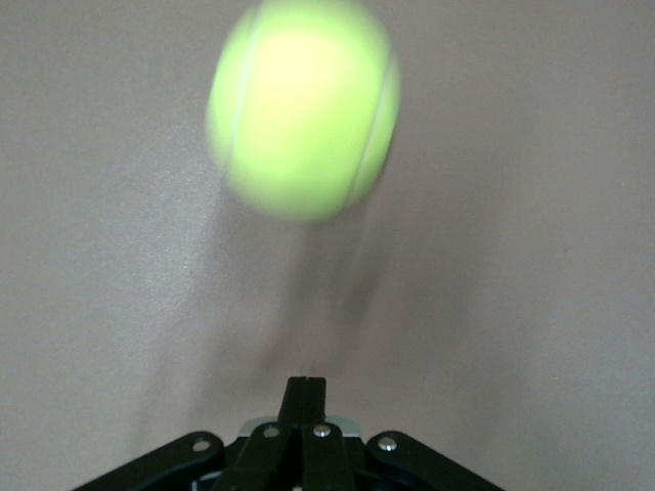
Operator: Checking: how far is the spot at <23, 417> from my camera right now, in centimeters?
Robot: 16 cm
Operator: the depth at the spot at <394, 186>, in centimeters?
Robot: 17 cm
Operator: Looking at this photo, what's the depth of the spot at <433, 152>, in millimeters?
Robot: 176 mm
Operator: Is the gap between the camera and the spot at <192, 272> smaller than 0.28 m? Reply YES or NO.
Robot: YES
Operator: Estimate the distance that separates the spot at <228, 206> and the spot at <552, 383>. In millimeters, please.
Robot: 171 mm
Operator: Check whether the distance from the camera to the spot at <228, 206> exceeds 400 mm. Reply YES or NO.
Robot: NO
